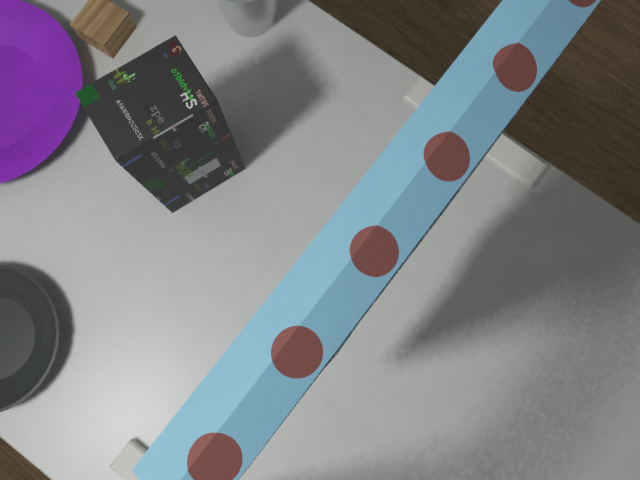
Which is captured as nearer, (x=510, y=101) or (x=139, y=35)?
(x=510, y=101)

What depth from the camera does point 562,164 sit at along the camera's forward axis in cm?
134.6

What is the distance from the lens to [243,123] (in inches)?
23.88

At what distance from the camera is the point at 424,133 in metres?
0.16

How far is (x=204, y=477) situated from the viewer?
142 mm

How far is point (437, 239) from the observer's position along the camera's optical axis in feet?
1.92

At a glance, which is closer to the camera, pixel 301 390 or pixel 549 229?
pixel 301 390

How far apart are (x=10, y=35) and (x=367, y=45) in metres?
0.38

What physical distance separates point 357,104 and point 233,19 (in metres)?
0.15

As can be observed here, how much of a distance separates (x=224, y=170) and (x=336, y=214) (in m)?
0.42

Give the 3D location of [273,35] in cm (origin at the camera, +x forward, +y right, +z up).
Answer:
(62.5, -5.0, 22.0)

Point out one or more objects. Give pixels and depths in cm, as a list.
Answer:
- box (164, 125): 42.8 cm

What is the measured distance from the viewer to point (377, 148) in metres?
0.60

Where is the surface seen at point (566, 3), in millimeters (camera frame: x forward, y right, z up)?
(166, 70, 68)

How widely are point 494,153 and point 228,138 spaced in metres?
0.27

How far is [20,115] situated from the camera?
60.4 cm

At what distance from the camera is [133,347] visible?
56.5 cm

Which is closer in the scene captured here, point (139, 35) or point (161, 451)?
point (161, 451)
